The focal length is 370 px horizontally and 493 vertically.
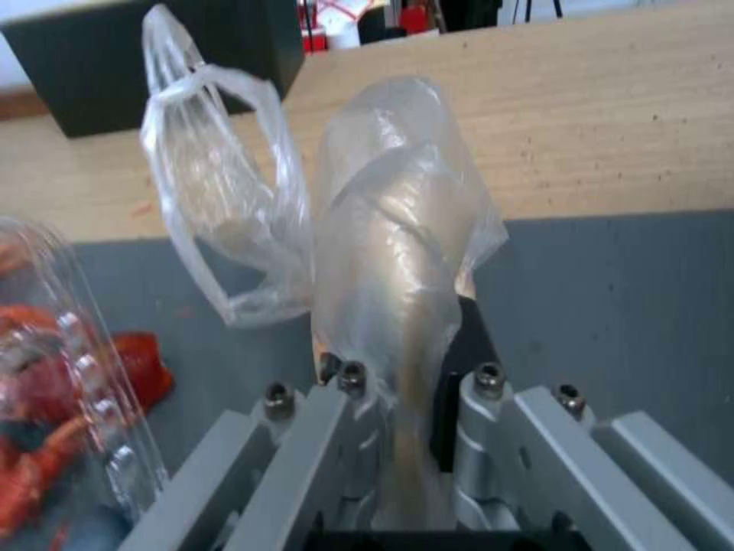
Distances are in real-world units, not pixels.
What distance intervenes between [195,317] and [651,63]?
1.013ft

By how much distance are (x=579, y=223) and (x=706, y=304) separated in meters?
0.050

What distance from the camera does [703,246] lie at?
147 mm

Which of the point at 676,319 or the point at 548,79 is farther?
the point at 548,79

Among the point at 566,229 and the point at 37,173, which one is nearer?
the point at 566,229

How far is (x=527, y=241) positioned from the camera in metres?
0.165

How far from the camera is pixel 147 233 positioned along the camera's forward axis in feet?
0.752

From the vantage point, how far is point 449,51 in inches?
12.71

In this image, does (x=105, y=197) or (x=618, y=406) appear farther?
(x=105, y=197)

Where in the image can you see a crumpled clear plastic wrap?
[397,253]

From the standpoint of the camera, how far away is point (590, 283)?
14.5cm

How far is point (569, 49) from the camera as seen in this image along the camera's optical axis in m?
0.286

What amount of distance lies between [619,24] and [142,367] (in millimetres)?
376

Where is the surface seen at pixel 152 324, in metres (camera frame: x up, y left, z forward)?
(-0.016, 0.099, 0.169)

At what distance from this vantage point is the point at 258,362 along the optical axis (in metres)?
0.149

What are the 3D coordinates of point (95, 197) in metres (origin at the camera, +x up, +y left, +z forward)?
(0.045, 0.202, 0.271)

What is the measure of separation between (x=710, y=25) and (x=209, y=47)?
38.0cm

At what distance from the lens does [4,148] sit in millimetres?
368
